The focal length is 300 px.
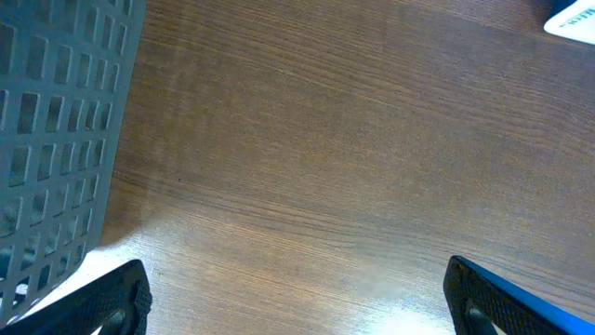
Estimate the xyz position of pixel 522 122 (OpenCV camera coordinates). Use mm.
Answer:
(245, -51, 328)

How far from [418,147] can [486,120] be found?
0.079m

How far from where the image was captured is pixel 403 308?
0.356 metres

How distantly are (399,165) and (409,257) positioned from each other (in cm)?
10.8

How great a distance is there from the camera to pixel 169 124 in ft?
1.126

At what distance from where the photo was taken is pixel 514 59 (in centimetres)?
32.1

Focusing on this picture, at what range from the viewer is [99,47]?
259 millimetres

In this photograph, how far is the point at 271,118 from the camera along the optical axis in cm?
33.8

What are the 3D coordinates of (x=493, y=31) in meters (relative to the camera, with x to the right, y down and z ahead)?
(0.207, -0.146, 0.319)

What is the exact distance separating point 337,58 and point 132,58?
22.2 centimetres

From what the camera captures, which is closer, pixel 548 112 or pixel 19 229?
pixel 19 229

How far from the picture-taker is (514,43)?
31.9 cm

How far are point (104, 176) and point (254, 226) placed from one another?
17.4cm

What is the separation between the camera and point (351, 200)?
0.344m

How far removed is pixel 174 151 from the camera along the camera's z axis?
34.6 centimetres

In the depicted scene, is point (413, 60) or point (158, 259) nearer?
point (413, 60)

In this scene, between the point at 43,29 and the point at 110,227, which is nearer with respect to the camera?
the point at 43,29

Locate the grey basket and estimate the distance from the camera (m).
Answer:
[56,140], 0.233 m
